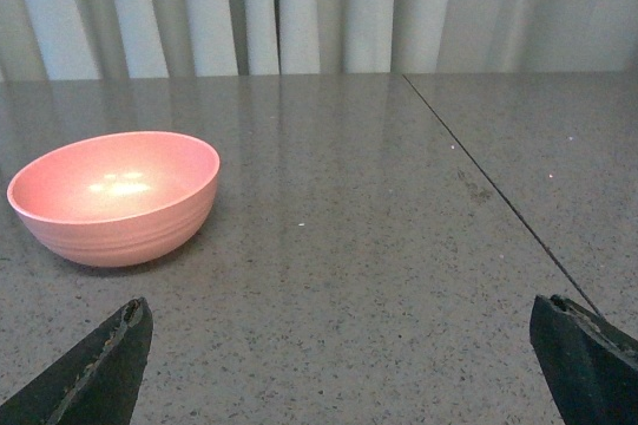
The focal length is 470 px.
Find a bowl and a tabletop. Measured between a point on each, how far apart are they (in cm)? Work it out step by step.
Bowl: at (114, 198), depth ≈ 36.8 cm
Tabletop: at (489, 180), depth ≈ 41.9 cm
Offset across the image ≈ 31.7 cm
Depth offset = 41.9 - 36.8 = 5.1 cm
Total distance = √(offset across the image² + depth offset²) = √(31.7² + 5.1²) = 32.1 cm
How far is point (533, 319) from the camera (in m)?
0.101
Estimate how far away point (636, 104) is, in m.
0.595
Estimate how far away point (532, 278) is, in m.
0.300
